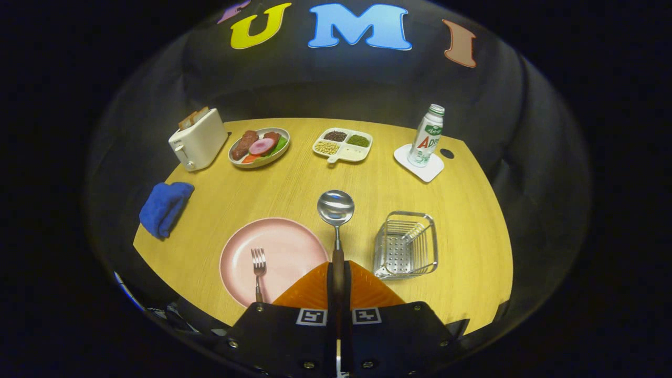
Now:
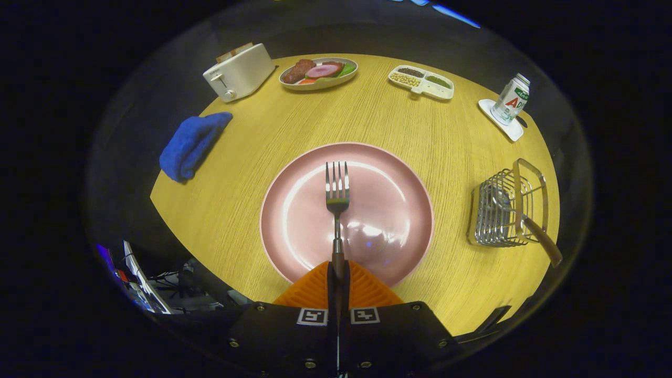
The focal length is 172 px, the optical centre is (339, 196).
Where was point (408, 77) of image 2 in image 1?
[330, 145]
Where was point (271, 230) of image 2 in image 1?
[228, 277]
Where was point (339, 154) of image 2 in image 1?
[269, 225]
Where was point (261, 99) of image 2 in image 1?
[215, 173]
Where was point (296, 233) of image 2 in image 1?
[244, 279]
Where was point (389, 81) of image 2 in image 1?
[313, 152]
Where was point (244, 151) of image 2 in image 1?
[206, 219]
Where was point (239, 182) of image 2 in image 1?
[204, 244]
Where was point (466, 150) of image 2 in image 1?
[372, 206]
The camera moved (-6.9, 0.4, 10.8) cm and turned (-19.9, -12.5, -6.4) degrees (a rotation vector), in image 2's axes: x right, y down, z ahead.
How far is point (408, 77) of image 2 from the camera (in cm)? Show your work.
In image 1: (330, 145)
Lens distortion: too large to triangulate
Estimated depth ≈ 30.0 cm
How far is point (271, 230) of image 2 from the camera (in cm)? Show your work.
In image 1: (228, 277)
Lens distortion: too large to triangulate
Estimated depth ≈ 19.5 cm
